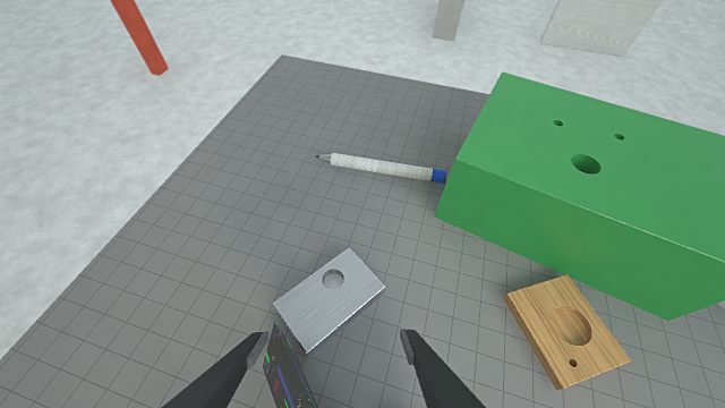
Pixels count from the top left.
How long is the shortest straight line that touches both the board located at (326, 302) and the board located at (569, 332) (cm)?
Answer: 8.8 centimetres
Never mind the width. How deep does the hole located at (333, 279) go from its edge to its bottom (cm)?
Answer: 0.9 centimetres
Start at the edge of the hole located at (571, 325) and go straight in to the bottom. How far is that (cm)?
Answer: 0.5 centimetres
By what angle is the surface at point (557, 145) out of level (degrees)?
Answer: 0 deg
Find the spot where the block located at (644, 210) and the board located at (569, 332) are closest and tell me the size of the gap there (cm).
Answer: 0.4 centimetres
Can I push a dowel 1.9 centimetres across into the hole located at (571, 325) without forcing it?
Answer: yes
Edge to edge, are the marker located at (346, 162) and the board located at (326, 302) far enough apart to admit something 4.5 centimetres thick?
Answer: yes
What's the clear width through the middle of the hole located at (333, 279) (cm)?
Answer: 1.6 centimetres
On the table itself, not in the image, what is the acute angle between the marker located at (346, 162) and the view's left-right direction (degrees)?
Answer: 11 deg
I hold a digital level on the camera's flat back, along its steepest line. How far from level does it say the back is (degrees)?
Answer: 37 deg
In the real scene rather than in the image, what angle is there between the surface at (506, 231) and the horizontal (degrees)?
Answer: 90 deg
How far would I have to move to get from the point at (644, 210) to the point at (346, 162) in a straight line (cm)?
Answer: 22.2 centimetres
